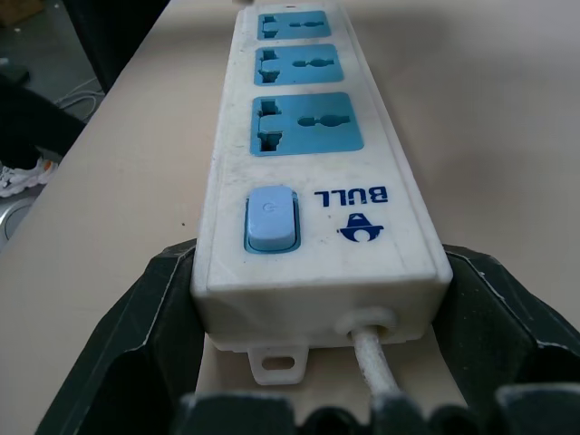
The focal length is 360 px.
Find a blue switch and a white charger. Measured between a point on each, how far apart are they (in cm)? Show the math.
Blue switch: pixel (270, 221), depth ≈ 8.0 cm
White charger: pixel (319, 254), depth ≈ 7.7 cm
Difference across the image ≈ 1.3 cm
Depth difference = 8.0 - 7.7 = 0.3 cm
Distance = sqrt(difference across the image^2 + depth difference^2) = sqrt(1.3^2 + 0.3^2) = 1.3 cm
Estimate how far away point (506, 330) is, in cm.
6.2
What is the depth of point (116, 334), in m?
0.060
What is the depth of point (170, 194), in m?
0.147
